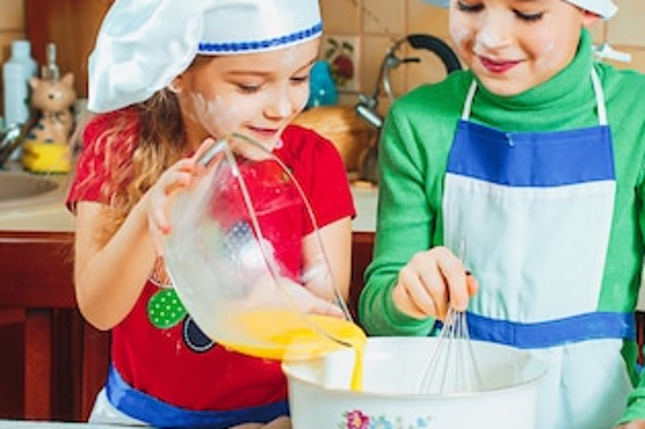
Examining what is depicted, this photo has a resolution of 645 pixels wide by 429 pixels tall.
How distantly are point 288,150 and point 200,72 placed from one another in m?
0.24

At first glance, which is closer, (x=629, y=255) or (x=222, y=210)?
(x=222, y=210)

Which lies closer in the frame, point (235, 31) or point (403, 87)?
point (235, 31)

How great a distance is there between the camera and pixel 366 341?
1477 millimetres

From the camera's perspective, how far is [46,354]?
6.85 feet

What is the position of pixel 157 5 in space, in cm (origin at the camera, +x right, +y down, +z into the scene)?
(-14, -18, 152)

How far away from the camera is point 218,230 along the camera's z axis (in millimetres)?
1382

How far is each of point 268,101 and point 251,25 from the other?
7 cm

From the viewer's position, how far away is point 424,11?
9.73ft

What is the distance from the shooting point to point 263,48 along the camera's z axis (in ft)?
5.24

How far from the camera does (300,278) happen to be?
1.46m

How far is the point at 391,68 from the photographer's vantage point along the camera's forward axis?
293 cm

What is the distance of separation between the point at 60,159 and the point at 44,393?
1023mm

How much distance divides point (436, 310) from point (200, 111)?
0.36 m

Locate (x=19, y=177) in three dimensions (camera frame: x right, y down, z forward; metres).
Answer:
(-0.52, -0.06, 2.97)

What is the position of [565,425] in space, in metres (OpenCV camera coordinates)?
(0.24, 0.21, 1.68)

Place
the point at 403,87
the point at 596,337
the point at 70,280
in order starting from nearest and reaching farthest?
the point at 596,337 → the point at 70,280 → the point at 403,87

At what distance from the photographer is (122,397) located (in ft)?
6.10

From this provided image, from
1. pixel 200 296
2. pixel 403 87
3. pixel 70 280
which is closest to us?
pixel 200 296

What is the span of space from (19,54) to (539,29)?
170 centimetres

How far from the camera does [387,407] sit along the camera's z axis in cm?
129

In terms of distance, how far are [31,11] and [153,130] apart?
1.46m
